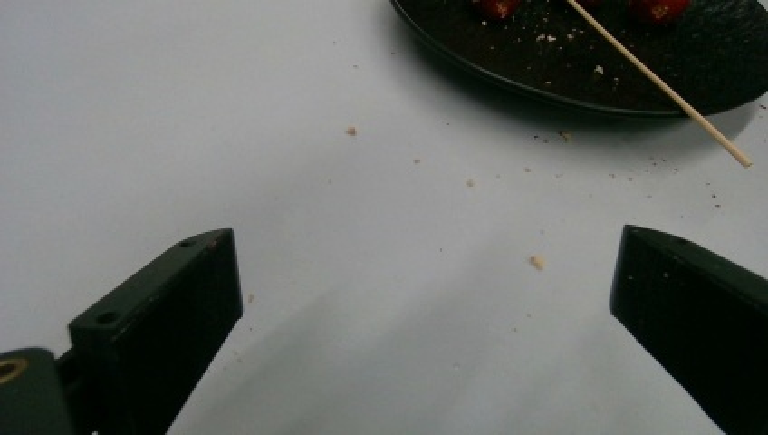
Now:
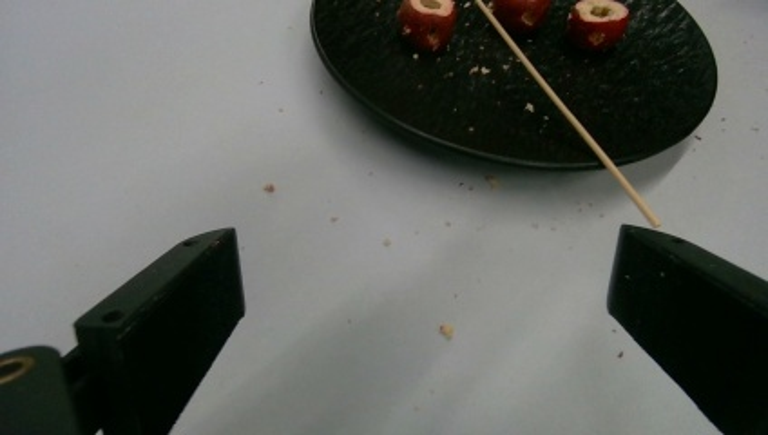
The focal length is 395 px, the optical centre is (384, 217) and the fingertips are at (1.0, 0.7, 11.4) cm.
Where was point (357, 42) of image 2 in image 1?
[430, 7]
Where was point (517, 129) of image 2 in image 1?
[590, 86]
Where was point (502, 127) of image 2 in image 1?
[577, 84]
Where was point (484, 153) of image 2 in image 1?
[566, 98]
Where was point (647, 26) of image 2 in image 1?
[706, 4]
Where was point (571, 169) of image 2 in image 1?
[652, 116]
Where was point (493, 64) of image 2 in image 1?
[558, 34]
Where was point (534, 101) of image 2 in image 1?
[603, 65]
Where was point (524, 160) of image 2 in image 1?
[607, 106]
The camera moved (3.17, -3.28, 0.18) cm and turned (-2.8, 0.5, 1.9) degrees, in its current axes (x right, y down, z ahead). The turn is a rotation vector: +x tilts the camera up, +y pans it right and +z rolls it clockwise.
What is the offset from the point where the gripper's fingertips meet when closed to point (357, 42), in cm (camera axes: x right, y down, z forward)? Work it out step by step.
In image 1: (430, 7)
Lens distortion: small
Corrected for the turn = (430, 7) rotated by (2.8, -0.5, -1.9) degrees = (420, -20)
Disparity in x = 420 - 357 = 63 px
Pixels from centre = 420 - 384 = 36 px
Depth = (focal length · move right - pixels from centre · move ahead) / disparity = (395 · 3.17 - 36 · 0.18) / 63 = (1252.15 - 6.48) / 63 = 1245.67 / 63 = 19.8 cm
Right of the camera = (x - centre x) · depth / focal length = (357 - 384) · 19.8 / 395 = -1.4 cm
Down from the camera = (y - centre y) · depth / focal length = (42 - 217) · 19.8 / 395 = -8.8 cm
From the fingertips = (right, down, depth) - fingertips = (-1.4, -8.8, 19.8) - (1.0, 0.7, 11.4) = (-2.4, -9.5, 8.4) cm
Between the fingers? no
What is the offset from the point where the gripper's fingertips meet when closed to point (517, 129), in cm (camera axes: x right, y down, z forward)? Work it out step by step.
In image 1: (590, 86)
Lens distortion: small
Corrected for the turn = (590, 86) rotated by (2.8, -0.5, -1.9) degrees = (584, 58)
Disparity in y = 58 - 129 = -71 px
Pixels from centre = 58 - 217 = -159 px
Depth = (focal length · move down - pixels from centre · move ahead) / disparity = (395 · (-3.28) - (-159) · 0.18) / (-71) = (-1295.6 - (-28.62)) / (-71) = -1266.98 / (-71) = 17.8 cm
Right of the camera = (x - centre x) · depth / focal length = (517 - 384) · 17.8 / 395 = 6.0 cm
Down from the camera = (y - centre y) · depth / focal length = (129 - 217) · 17.8 / 395 = -4.0 cm
From the fingertips = (right, down, depth) - fingertips = (6.0, -4.0, 17.8) - (1.0, 0.7, 11.4) = (5.0, -4.7, 6.4) cm
Between the fingers? no
